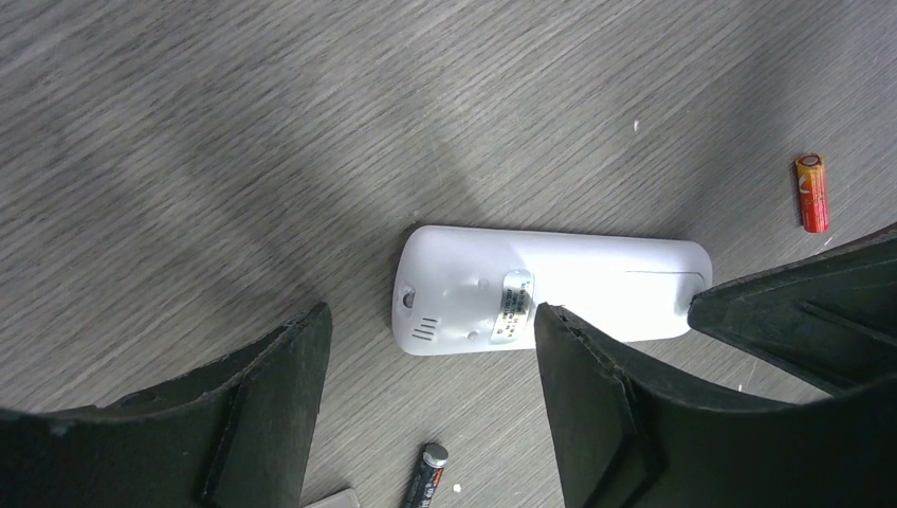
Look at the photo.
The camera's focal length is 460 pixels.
fingertip plane to the orange battery at column 811, row 163:
3.5 in
side shift to align with the dark grey battery at column 434, row 457:
0.1 in left
the orange battery at column 811, row 163 left/right of gripper:
right
